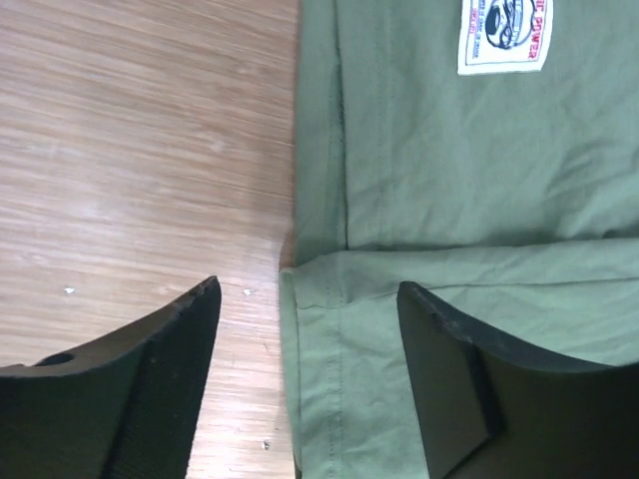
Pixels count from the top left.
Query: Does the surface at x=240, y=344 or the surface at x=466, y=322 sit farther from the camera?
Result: The surface at x=240, y=344
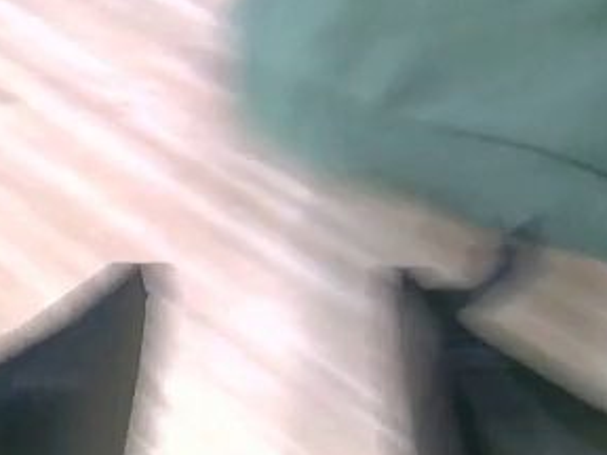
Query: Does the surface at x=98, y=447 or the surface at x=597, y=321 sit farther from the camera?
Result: The surface at x=597, y=321
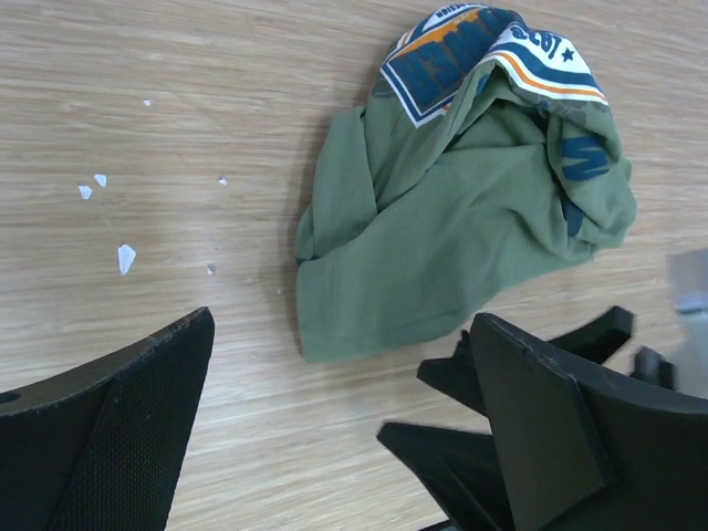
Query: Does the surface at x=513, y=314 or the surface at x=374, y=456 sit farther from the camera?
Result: The surface at x=513, y=314
